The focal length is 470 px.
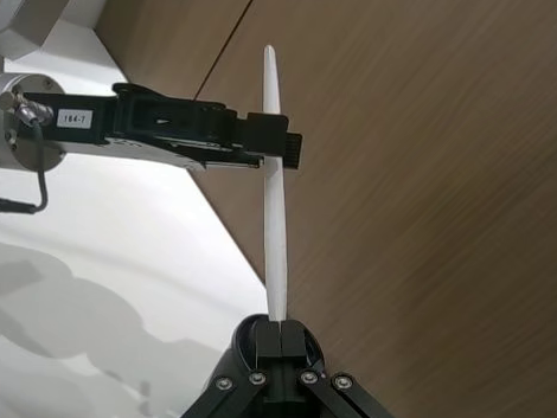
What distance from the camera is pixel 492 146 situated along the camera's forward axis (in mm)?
455

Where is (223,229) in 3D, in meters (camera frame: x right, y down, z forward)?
(-0.081, 0.030, 0.674)

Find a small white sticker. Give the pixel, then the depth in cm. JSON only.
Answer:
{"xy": [63, 119], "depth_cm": 23.6}

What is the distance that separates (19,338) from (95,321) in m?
0.070

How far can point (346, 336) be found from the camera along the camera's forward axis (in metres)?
0.554

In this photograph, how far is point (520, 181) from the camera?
1.440 ft

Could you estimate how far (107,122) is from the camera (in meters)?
0.229

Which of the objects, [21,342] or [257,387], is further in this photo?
[21,342]

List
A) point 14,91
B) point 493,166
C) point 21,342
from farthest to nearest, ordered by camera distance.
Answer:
point 493,166, point 21,342, point 14,91

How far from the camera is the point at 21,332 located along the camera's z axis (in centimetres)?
38.2

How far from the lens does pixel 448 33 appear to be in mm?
485

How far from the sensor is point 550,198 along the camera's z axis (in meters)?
0.423

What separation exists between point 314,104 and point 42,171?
0.386 metres

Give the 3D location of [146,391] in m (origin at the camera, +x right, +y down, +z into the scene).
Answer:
(-0.119, 0.165, 0.408)

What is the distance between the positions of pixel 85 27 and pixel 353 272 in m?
0.762

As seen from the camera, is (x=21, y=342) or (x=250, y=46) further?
(x=250, y=46)

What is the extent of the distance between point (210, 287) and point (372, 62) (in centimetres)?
32.4

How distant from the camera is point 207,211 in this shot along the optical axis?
0.686 meters
